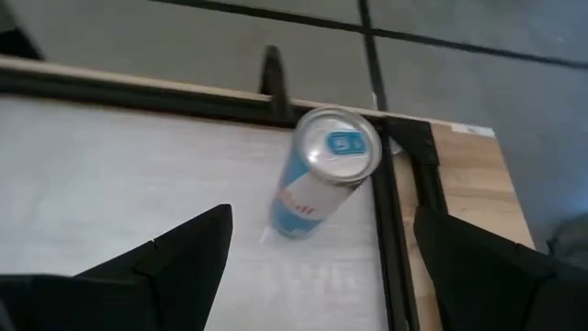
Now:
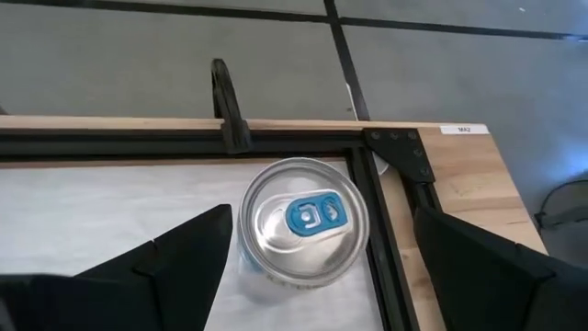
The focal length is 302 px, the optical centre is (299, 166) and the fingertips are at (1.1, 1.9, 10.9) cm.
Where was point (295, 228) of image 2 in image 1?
[330, 148]
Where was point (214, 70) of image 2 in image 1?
[270, 54]
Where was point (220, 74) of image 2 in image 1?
[274, 58]
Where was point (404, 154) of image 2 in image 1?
[416, 141]
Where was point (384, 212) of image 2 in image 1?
[393, 184]
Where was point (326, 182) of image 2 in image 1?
[354, 127]
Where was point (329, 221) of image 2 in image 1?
[354, 148]
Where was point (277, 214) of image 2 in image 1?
[317, 140]
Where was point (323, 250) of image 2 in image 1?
[347, 164]
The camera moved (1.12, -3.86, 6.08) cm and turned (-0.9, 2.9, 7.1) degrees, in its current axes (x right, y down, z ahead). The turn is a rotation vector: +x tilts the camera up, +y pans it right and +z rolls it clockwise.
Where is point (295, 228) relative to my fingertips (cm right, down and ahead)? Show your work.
In image 1: (330, 148)
Lens distortion: small
With the camera's turn undone = (330, 148) rotated by (0.9, -2.9, -7.1) degrees = (312, 141)
Shift in y = 141 − 228 = -87 px
Pixels from centre = 141 − 166 = -25 px
Depth = (focal length × move down − pixels from centre × move ahead) / shift = (302 × (-3.86) − (-25) × 6.08) / (-87) = (-1165.72 − (-152)) / (-87) = -1013.72 / (-87) = 11.7 cm
Right of the camera = (x − centre x) × depth / focal length = (295 − 299) × 11.7 / 302 = -0.2 cm
Down from the camera = (y − centre y) × depth / focal length = (228 − 166) × 11.7 / 302 = 2.4 cm
Offset = (right, down, depth) − fingertips = (-0.2, 2.4, 11.7) − (1.1, 1.9, 10.9) = (-1.3, 0.5, 0.8) cm
Is that point where the fingertips would close? maybe
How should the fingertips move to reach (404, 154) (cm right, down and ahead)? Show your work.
In image 1: (416, 141)
Lens distortion: small
With the camera's turn undone = (416, 141) rotated by (0.9, -2.9, -7.1) degrees = (395, 124)
Shift in y = 124 − 154 = -30 px
Pixels from centre = 124 − 166 = -42 px
Depth = (focal length × move down − pixels from centre × move ahead) / shift = (302 × (-3.86) − (-42) × 6.08) / (-30) = (-1165.72 − (-255.36)) / (-30) = -910.36 / (-30) = 30.3 cm
Right of the camera = (x − centre x) × depth / focal length = (404 − 299) × 30.3 / 302 = 10.5 cm
Down from the camera = (y − centre y) × depth / focal length = (154 − 166) × 30.3 / 302 = -1.2 cm
Offset = (right, down, depth) − fingertips = (10.5, -1.2, 30.3) − (1.1, 1.9, 10.9) = (9.4, -3.1, 19.4) cm
Is that point where the fingertips would close? no
